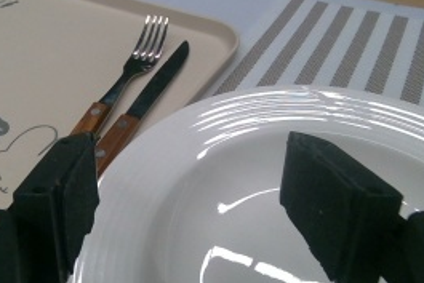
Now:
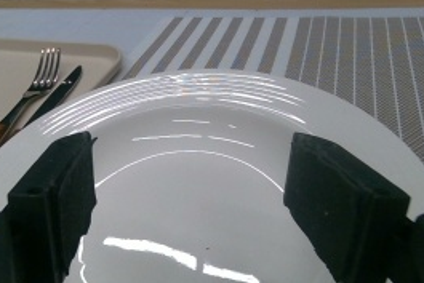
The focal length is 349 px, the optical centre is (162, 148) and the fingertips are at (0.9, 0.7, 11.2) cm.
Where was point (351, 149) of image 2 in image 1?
out of view
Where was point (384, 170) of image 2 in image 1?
out of view
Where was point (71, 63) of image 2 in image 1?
[175, 35]
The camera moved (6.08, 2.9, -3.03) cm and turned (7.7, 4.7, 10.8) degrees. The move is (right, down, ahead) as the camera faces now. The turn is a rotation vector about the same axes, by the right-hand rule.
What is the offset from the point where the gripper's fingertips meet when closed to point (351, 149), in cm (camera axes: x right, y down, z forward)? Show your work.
In image 1: out of view, so can't triangulate
Depth by eye ≈ 16.4 cm
Right of the camera = (x − centre x) × depth / focal length = (351 − 162) × 16.4 / 349 = 8.9 cm
Down from the camera = (y − centre y) × depth / focal length = (149 − 148) × 16.4 / 349 = 0.0 cm
Offset = (right, down, depth) − fingertips = (8.9, 0.0, 16.4) − (0.9, 0.7, 11.2) = (8.0, -0.7, 5.2) cm
Is that point where the fingertips would close? no
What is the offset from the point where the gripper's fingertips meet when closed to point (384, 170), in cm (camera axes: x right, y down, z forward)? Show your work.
In image 1: out of view, so can't triangulate
Depth by eye ≈ 15.0 cm
Right of the camera = (x − centre x) × depth / focal length = (384 − 162) × 15.0 / 349 = 9.5 cm
Down from the camera = (y − centre y) × depth / focal length = (170 − 148) × 15.0 / 349 = 0.9 cm
Offset = (right, down, depth) − fingertips = (9.5, 0.9, 15.0) − (0.9, 0.7, 11.2) = (8.6, 0.2, 3.8) cm
Is that point where the fingertips would close? no
